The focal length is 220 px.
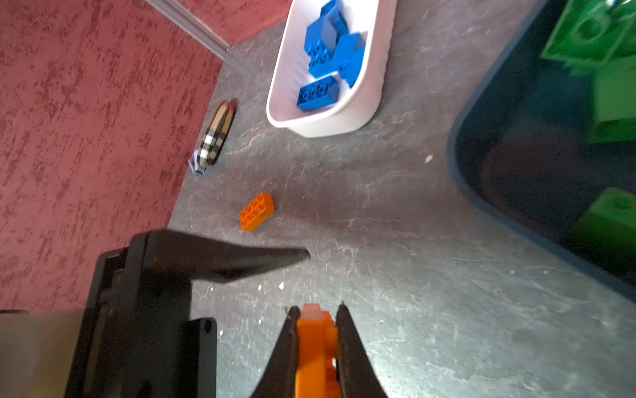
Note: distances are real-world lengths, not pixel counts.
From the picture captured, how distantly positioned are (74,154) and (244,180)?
0.443 metres

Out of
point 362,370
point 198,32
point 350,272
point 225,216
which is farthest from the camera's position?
point 198,32

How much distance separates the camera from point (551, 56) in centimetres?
14.9

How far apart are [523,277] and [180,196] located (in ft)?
2.389

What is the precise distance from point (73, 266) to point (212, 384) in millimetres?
691

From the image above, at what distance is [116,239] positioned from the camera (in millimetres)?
613

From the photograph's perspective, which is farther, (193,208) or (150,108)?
(150,108)

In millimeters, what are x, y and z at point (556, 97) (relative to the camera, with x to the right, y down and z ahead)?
(189, -69, 173)

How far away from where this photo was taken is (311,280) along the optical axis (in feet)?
0.940

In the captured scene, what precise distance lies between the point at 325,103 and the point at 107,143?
59.8 centimetres

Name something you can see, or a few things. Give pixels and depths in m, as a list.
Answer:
- orange brick [315, 344]: 0.071 m

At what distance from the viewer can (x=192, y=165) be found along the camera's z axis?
578 mm

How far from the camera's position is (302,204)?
329 millimetres

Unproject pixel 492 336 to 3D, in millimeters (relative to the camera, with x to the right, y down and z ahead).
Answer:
(134, 101, 168)

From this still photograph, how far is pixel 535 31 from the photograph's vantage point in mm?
149

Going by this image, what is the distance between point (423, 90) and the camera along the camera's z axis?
25.0 cm

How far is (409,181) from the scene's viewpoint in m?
0.237

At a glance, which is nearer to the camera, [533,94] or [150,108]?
[533,94]
